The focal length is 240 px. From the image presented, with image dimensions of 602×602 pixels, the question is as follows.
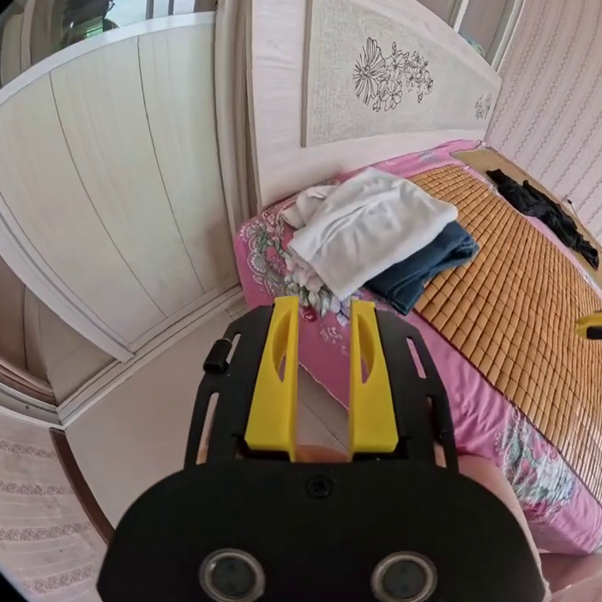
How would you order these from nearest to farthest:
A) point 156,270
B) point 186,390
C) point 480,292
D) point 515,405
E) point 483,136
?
1. point 515,405
2. point 480,292
3. point 156,270
4. point 186,390
5. point 483,136

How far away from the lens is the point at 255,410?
70 mm

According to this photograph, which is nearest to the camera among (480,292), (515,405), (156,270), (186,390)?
(515,405)

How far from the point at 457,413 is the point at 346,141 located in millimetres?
712

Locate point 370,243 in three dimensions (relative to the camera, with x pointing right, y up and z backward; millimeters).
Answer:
(132, 111, -438)

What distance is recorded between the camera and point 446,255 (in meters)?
0.430

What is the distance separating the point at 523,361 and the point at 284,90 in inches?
30.00

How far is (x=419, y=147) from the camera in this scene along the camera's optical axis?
2.761ft

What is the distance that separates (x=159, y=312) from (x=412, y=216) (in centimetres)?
93.8

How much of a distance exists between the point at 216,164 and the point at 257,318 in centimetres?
68.2

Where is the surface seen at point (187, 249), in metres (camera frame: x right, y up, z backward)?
(-0.392, 0.174, -0.772)

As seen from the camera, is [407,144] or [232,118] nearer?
[232,118]

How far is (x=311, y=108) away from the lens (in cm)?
44.2

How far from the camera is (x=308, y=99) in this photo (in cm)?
41.8

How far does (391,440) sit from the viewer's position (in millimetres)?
59

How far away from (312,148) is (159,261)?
58.3 cm

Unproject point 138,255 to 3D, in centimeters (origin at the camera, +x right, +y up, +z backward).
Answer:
(-50.2, 13.6, -64.6)

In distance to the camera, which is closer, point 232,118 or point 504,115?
point 232,118

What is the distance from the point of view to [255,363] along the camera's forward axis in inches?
3.34

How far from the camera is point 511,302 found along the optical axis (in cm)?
45.5

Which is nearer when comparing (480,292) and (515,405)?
(515,405)

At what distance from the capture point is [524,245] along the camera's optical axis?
615 millimetres

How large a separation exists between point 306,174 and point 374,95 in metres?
0.311
